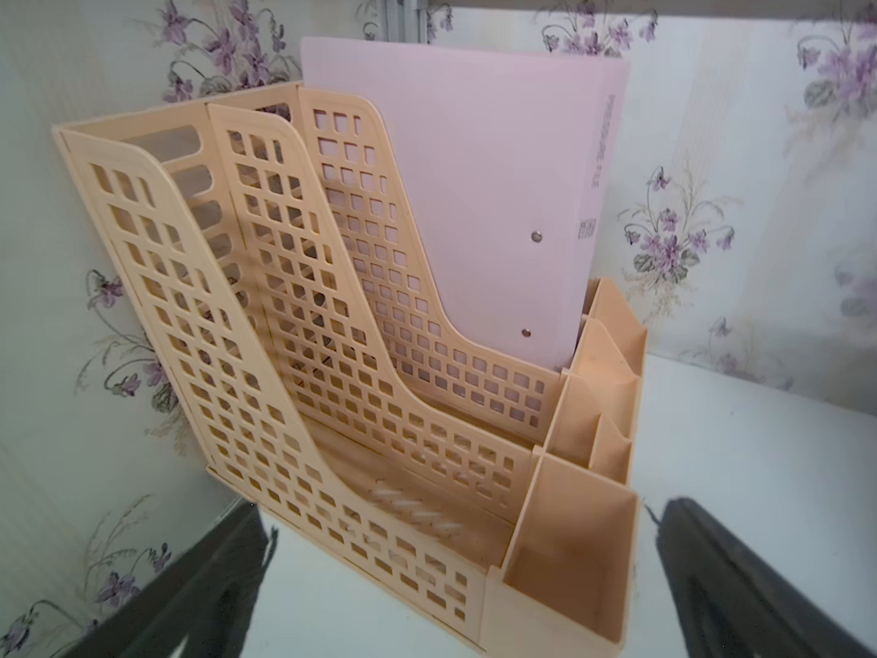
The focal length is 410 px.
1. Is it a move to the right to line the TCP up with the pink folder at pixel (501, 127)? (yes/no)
yes
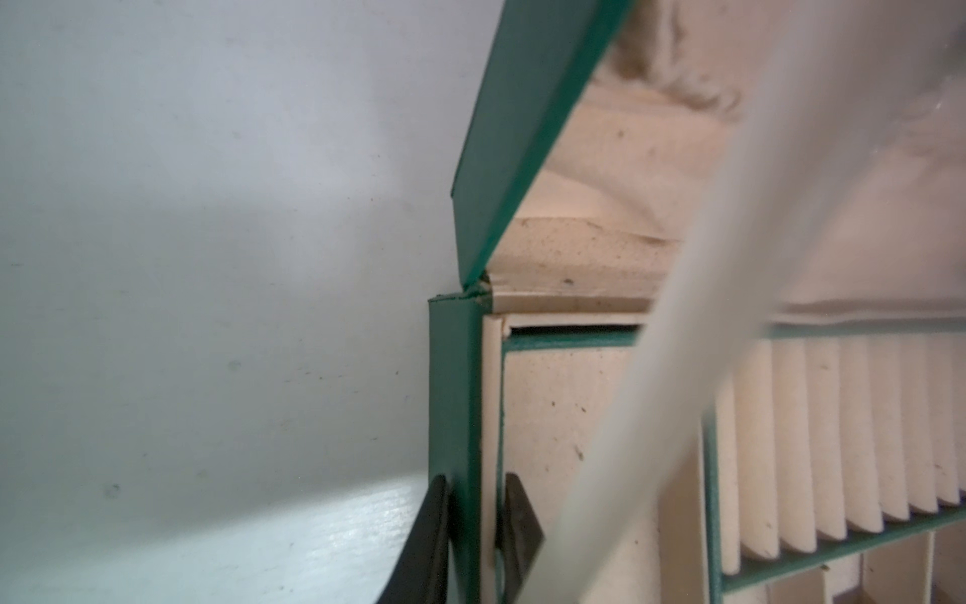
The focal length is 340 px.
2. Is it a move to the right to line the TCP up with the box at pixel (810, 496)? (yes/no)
yes
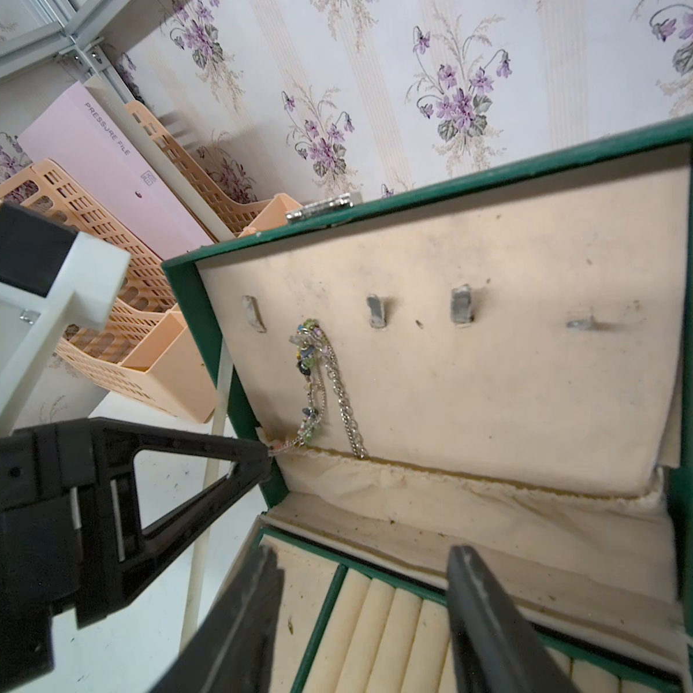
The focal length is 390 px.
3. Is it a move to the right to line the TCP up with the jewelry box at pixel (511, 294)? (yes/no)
yes
